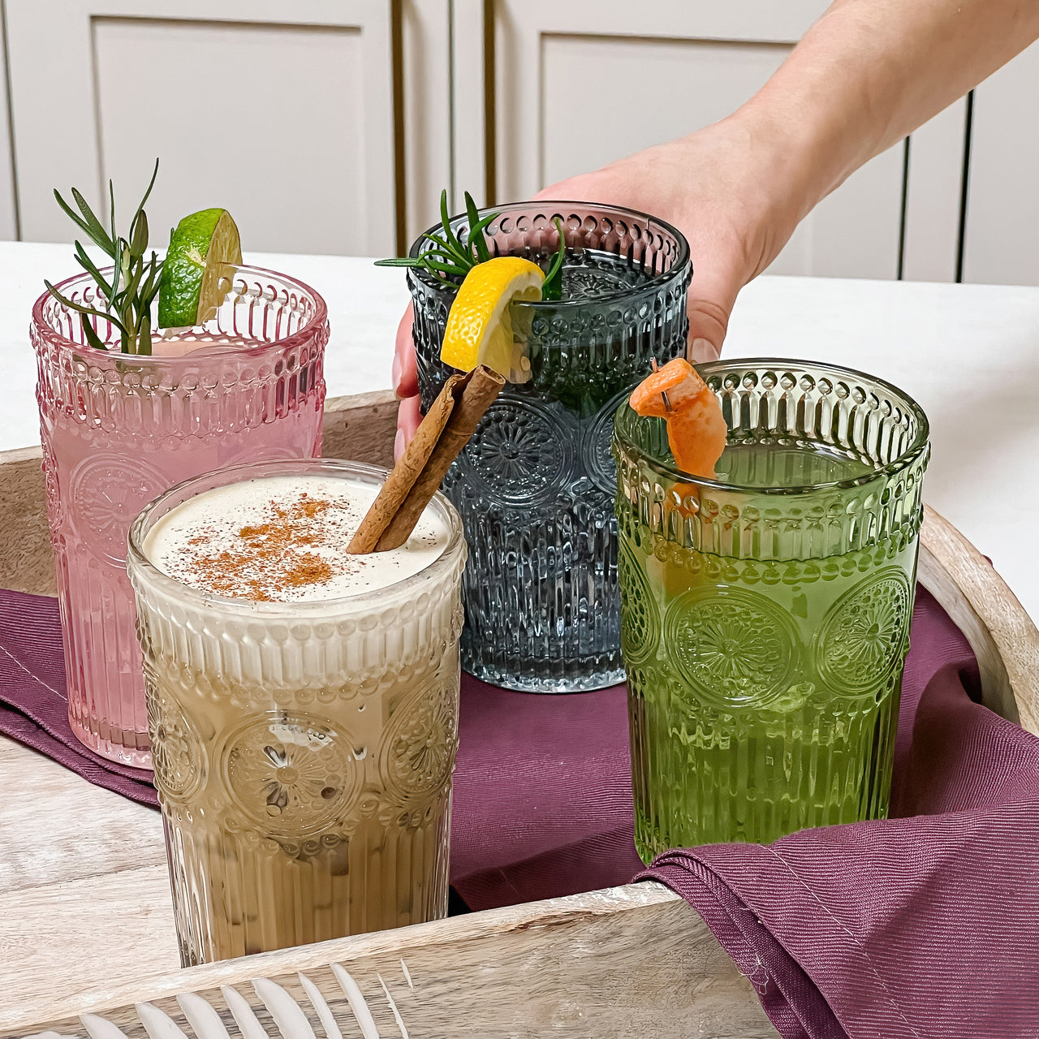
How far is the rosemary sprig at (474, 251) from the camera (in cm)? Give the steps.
Edge pixels: (398, 257), (554, 298)
Physical size ≈ 4.9 cm
Apparent size = √((554 - 398)² + (298 - 257)²) = 161 px
Focal length ≈ 3040 px
Depth = focal length × physical size / apparent size = 3040 × 4.9 / 161 = 92.5 cm
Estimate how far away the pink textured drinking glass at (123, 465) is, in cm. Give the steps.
Edge pixels: (73, 310), (114, 760)
Physical size ≈ 13.2 cm
Apparent size = √((114 - 73)² + (760 - 310)²) = 452 px
Depth = focal length × physical size / apparent size = 3040 × 13.2 / 452 = 88.8 cm
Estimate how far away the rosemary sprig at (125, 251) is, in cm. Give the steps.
Edge pixels: (156, 160), (137, 354)
Physical size ≈ 5.7 cm
Apparent size = √((156 - 137)² + (354 - 160)²) = 195 px
Depth = focal length × physical size / apparent size = 3040 × 5.7 / 195 = 88.9 cm
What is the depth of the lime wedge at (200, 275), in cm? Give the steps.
Edge pixels: (209, 208), (191, 326)
Physical size ≈ 3.5 cm
Apparent size = √((209 - 191)² + (326 - 208)²) = 119 px
Depth = focal length × physical size / apparent size = 3040 × 3.5 / 119 = 89.4 cm
